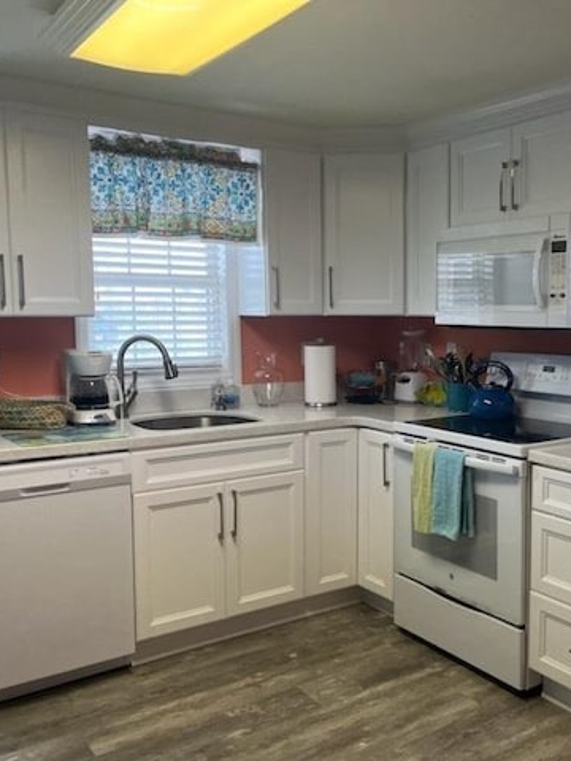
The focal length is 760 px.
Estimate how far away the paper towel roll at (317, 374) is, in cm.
378.1
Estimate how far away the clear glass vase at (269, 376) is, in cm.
389.8
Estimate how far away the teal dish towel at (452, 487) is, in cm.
287.7
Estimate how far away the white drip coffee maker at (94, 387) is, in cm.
321.1
